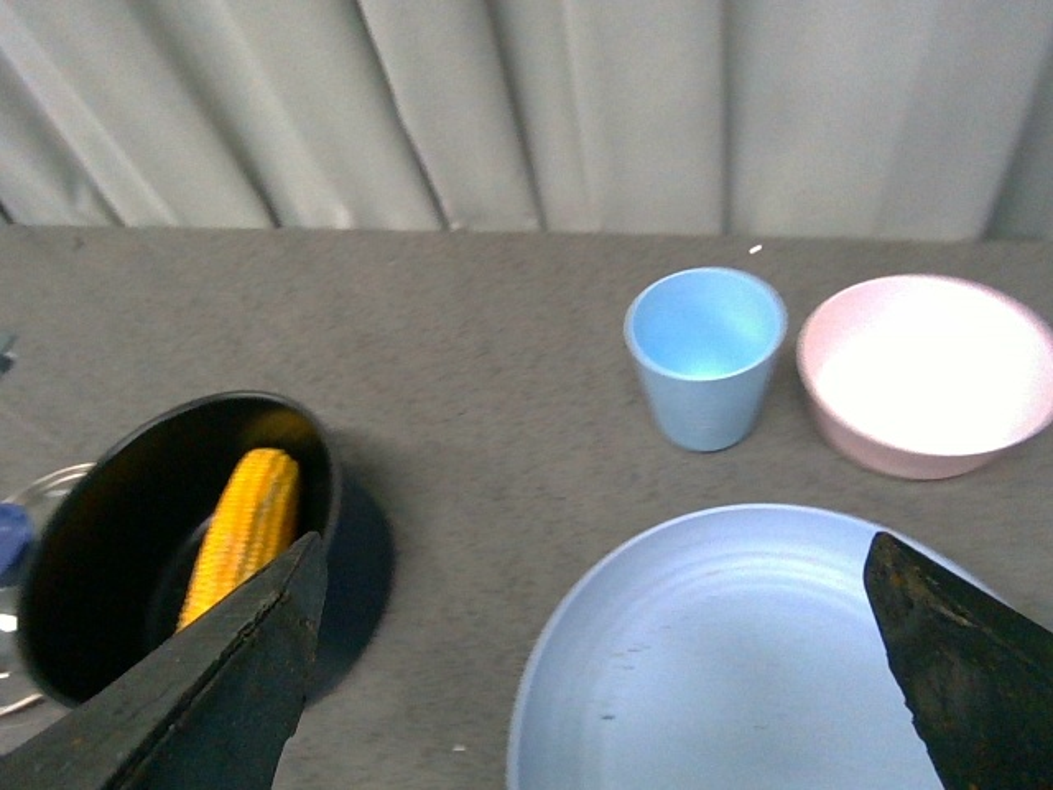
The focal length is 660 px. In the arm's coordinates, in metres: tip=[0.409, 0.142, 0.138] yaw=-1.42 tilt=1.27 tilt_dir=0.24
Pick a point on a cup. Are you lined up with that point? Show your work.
Cup: pixel (703, 328)
Spot straight below the gripper: below the picture
Offset right in the picture ≈ 0.047 m
Offset up in the picture ≈ 0.229 m
Picture right, in the arm's axes = (cos(yaw), sin(yaw)) = (cos(-1.42), sin(-1.42)) = (0.150, -0.989)
Picture up, in the arm's axes = (-sin(yaw), cos(yaw)) = (0.989, 0.150)
Move = offset right × picture right + offset up × picture up = 0.047 × (0.150, -0.989) + 0.229 × (0.989, 0.150) = (0.234, -0.012) m
Target = tip + move = (0.409, 0.142) + (0.234, -0.012) = (0.643, 0.130) m
Length of the move = √(0.234² + (-0.012)²) = 0.234 m
Lined up (within 0.02 m)? 0.234 ≥ 0.02, so no
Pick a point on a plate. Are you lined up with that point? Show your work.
Plate: pixel (711, 659)
Spot straight below the gripper: below the picture
Offset right in the picture ≈ 0.020 m
Offset up in the picture ≈ 0.066 m
Picture right, in the arm's axes = (cos(yaw), sin(yaw)) = (cos(-1.42), sin(-1.42)) = (0.150, -0.989)
Picture up, in the arm's axes = (-sin(yaw), cos(yaw)) = (0.989, 0.150)
Move = offset right × picture right + offset up × picture up = 0.020 × (0.150, -0.989) + 0.066 × (0.989, 0.150) = (0.068, -0.010) m
Target = tip + move = (0.409, 0.142) + (0.068, -0.010) = (0.477, 0.132) m
Length of the move = √(0.068² + (-0.010)²) = 0.069 m
Lined up (within 0.02 m)? 0.069 ≥ 0.02, so no
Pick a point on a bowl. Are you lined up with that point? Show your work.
Bowl: pixel (927, 369)
Spot straight below the gripper: below the picture
Offset right in the picture ≈ 0.168 m
Offset up in the picture ≈ 0.216 m
Picture right, in the arm's axes = (cos(yaw), sin(yaw)) = (cos(-1.42), sin(-1.42)) = (0.150, -0.989)
Picture up, in the arm's axes = (-sin(yaw), cos(yaw)) = (0.989, 0.150)
Move = offset right × picture right + offset up × picture up = 0.168 × (0.150, -0.989) + 0.216 × (0.989, 0.150) = (0.239, -0.134) m
Target = tip + move = (0.409, 0.142) + (0.239, -0.134) = (0.648, 0.008) m
Length of the move = √(0.239² + (-0.134)²) = 0.274 m
Lined up (within 0.02 m)? 0.274 ≥ 0.02, so no
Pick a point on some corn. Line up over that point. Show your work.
Corn: pixel (254, 522)
Spot straight below the gripper: below the picture
Offset right in the picture ≈ -0.217 m
Offset up in the picture ≈ 0.144 m
Picture right, in the arm's axes = (cos(yaw), sin(yaw)) = (cos(-1.42), sin(-1.42)) = (0.150, -0.989)
Picture up, in the arm's axes = (-sin(yaw), cos(yaw)) = (0.989, 0.150)
Move = offset right × picture right + offset up × picture up = -0.217 × (0.150, -0.989) + 0.144 × (0.989, 0.150) = (0.110, 0.236) m
Target = tip + move = (0.409, 0.142) + (0.110, 0.236) = (0.519, 0.378) m
Length of the move = √(0.110² + 0.236²) = 0.260 m
Lined up before moving (within 0.02 m)? 0.260 ≥ 0.02, so no
